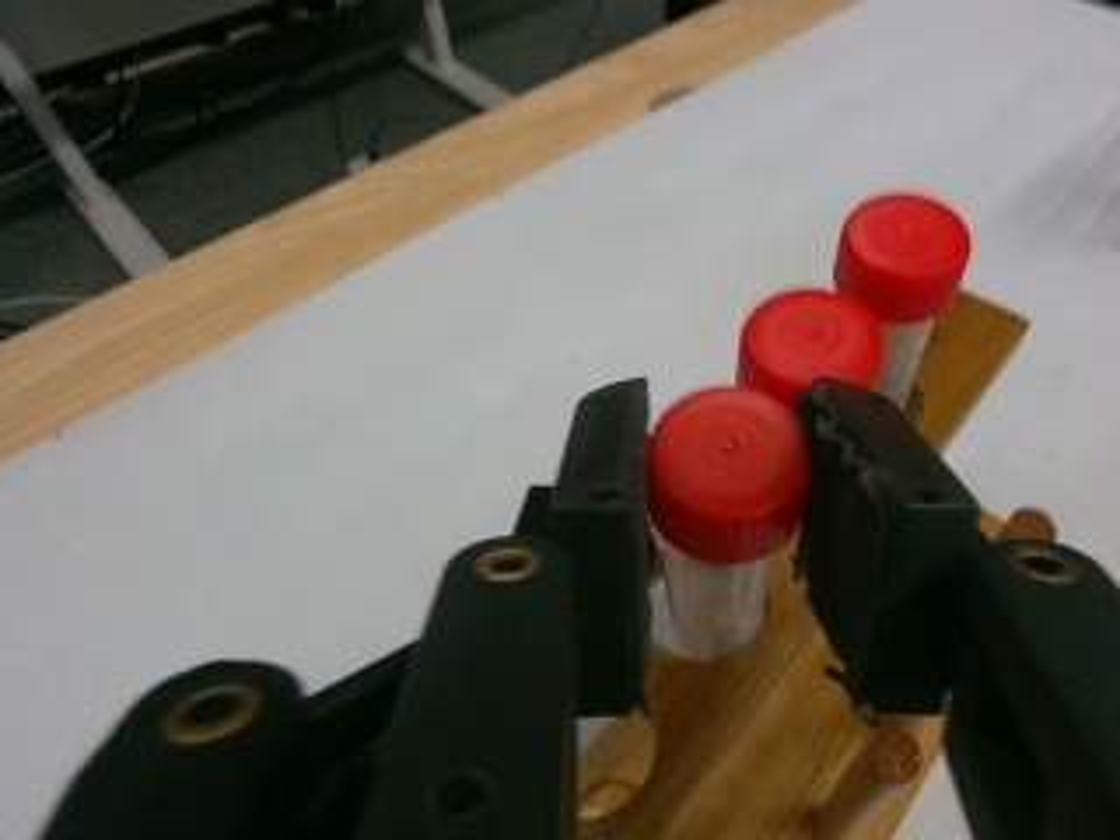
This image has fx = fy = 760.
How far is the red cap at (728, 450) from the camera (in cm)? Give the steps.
Actual size: about 2.0 cm
Opposite edges: (728, 390), (728, 561)
Apparent size = 561 - 390 = 171 px
Depth = focal length * actual size / apparent size = 760 * 2.0 / 171 = 8.9 cm
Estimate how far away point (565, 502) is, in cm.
7.5
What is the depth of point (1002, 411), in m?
0.271
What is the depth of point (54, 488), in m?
0.252
